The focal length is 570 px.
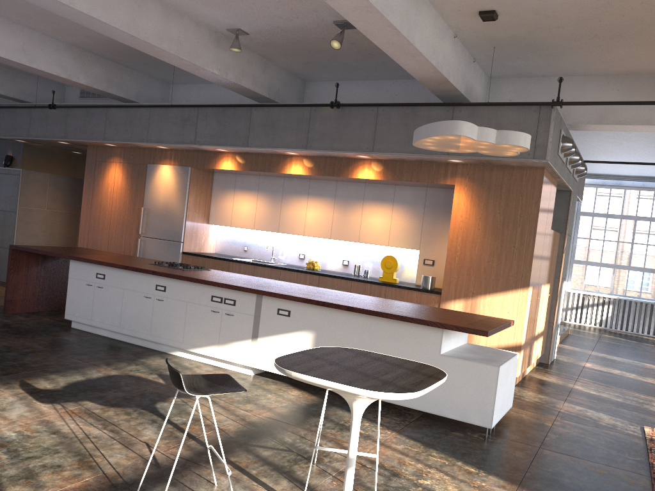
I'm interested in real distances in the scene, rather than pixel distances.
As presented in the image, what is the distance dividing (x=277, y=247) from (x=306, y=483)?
19.8ft

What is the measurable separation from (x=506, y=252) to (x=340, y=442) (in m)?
3.53

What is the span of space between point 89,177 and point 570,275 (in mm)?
11983

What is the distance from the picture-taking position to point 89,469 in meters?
3.53

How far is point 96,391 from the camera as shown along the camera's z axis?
5.02m

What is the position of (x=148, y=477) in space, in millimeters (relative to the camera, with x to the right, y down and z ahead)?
(-1258, 1362, 3516)

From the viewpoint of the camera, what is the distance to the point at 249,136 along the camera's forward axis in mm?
8148

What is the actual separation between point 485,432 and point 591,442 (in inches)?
41.5

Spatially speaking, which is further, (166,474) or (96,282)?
(96,282)

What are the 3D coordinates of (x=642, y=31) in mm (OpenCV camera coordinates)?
(2861, -2234, 5574)

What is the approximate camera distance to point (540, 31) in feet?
19.3

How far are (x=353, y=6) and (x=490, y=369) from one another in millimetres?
3245

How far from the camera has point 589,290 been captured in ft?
49.6

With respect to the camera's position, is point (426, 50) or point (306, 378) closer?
point (306, 378)

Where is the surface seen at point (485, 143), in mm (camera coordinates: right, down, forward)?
(1276, -1089, 5390)

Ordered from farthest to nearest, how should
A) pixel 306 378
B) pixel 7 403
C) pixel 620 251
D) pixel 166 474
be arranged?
pixel 620 251
pixel 7 403
pixel 166 474
pixel 306 378

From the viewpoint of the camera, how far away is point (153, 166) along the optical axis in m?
9.58

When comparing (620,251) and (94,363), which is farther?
(620,251)

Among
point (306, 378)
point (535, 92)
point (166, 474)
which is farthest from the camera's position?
point (535, 92)

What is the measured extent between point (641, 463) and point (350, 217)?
5.08 meters

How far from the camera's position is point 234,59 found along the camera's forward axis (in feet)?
24.4

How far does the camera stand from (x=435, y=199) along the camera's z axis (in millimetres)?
7956

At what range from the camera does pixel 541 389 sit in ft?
23.2
